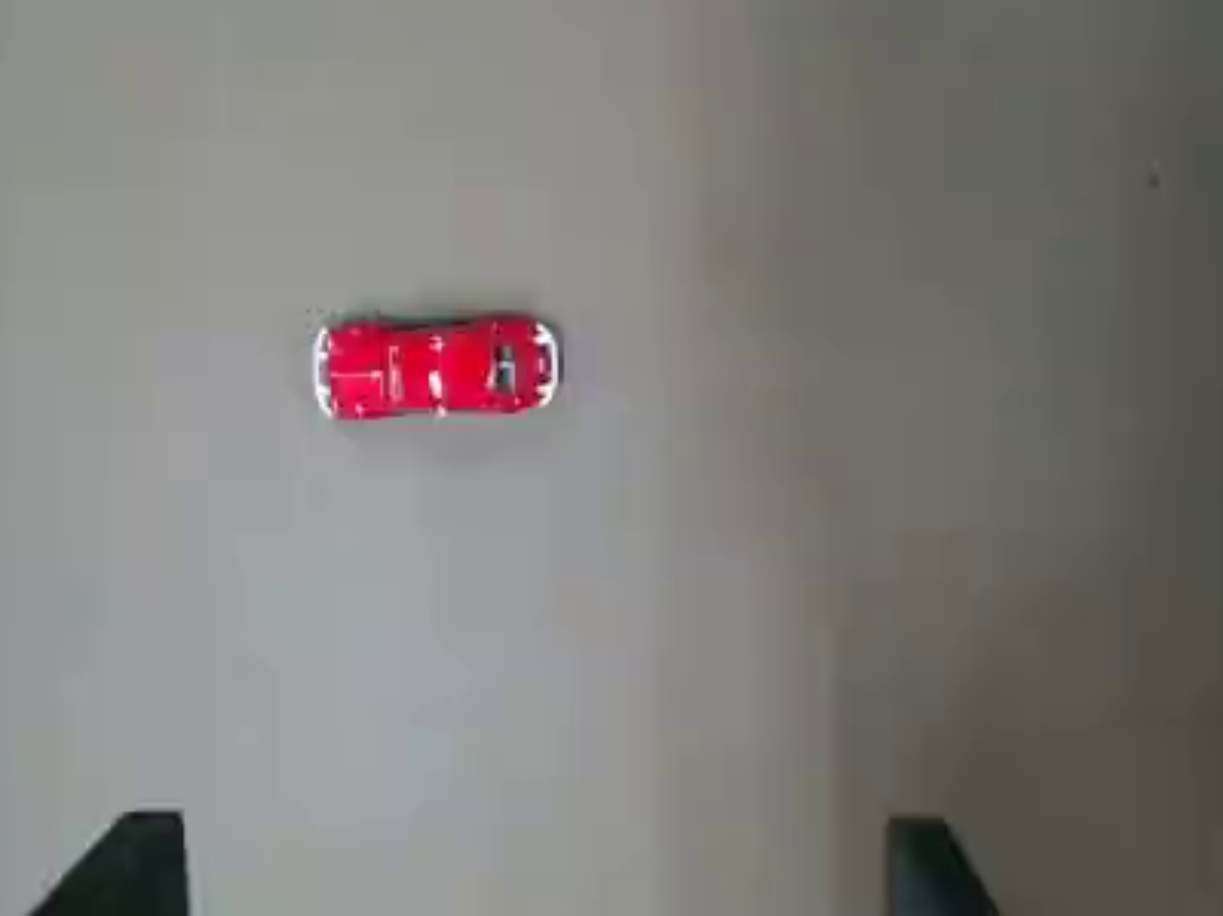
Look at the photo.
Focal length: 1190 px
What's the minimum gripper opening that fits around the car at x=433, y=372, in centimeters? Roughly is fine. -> Around 5 cm, I'd say.
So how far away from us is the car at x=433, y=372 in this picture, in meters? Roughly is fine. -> Somewhere near 0.57 m.
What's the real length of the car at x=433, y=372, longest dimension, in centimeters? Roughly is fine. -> close to 12 cm
